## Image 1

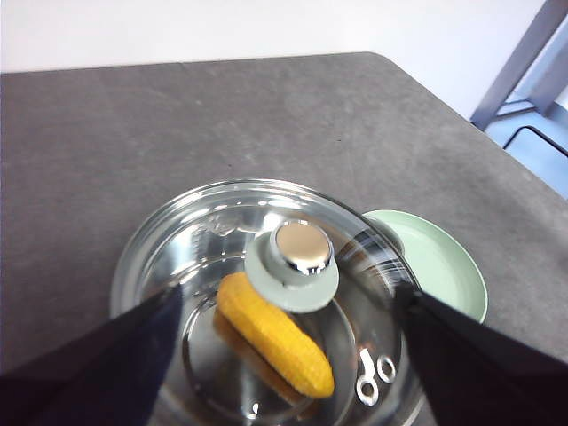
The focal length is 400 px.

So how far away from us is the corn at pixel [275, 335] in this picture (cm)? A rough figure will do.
~32cm
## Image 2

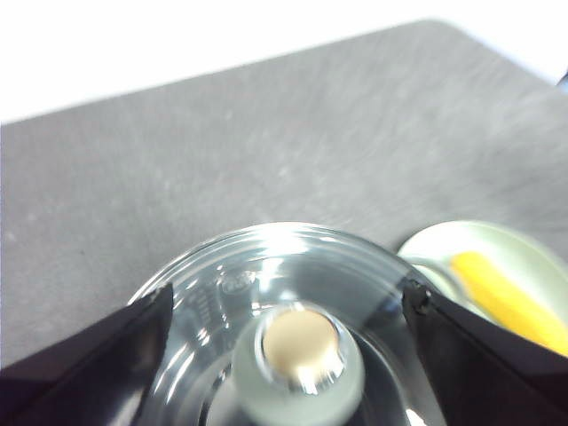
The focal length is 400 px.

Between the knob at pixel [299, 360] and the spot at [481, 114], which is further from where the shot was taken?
The spot at [481, 114]
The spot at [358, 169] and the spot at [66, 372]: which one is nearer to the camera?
The spot at [66, 372]
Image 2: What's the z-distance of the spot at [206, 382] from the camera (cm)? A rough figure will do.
~31cm
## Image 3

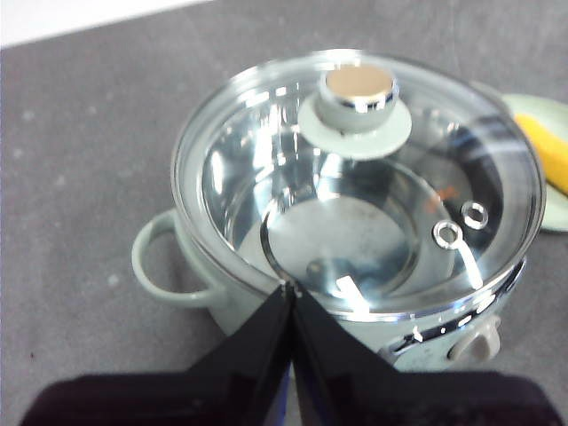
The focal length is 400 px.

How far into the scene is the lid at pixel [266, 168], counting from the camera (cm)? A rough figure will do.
~34cm
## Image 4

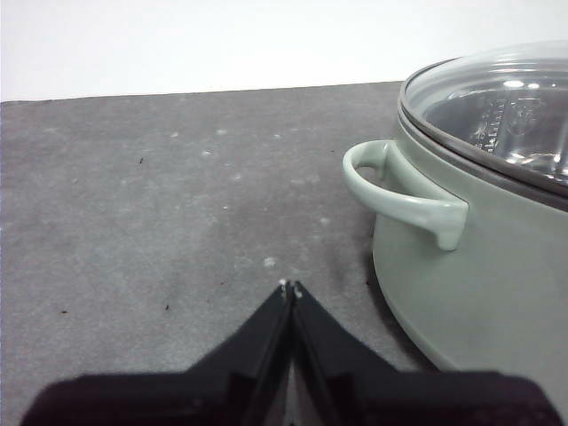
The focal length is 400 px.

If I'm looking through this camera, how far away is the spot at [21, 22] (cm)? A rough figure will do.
~65cm
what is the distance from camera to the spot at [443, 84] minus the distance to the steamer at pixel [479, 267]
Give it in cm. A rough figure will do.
~10cm
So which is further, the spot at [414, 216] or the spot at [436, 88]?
The spot at [436, 88]
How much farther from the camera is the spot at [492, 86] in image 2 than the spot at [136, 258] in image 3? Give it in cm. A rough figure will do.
48cm
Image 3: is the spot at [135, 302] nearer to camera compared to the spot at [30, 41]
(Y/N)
Y
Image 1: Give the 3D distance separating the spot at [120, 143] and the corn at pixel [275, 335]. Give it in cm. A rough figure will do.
~39cm
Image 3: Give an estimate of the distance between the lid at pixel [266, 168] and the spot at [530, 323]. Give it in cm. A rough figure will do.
~26cm
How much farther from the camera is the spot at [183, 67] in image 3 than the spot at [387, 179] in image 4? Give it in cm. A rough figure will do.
35cm
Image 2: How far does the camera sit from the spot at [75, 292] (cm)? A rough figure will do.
~43cm
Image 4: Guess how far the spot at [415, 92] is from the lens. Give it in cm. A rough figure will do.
~26cm
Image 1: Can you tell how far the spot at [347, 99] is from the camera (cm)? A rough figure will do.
~84cm
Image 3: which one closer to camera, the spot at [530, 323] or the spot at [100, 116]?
The spot at [530, 323]
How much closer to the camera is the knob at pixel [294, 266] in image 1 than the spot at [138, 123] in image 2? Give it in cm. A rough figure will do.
36cm
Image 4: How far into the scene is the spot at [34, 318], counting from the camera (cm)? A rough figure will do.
~29cm
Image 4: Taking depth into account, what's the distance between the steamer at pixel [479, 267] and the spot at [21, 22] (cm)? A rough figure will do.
~77cm
